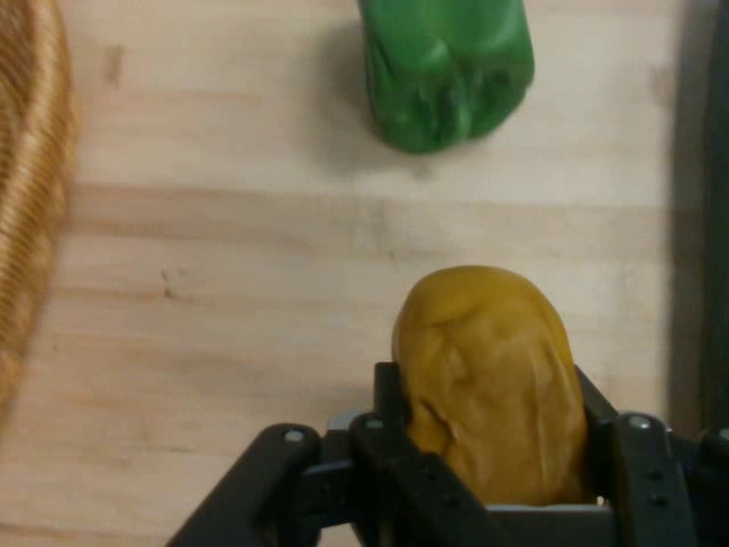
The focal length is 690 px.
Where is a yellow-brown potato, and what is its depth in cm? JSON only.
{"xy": [491, 382], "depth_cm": 14.9}
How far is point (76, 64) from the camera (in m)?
0.31
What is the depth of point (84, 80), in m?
0.31
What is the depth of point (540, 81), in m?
0.30
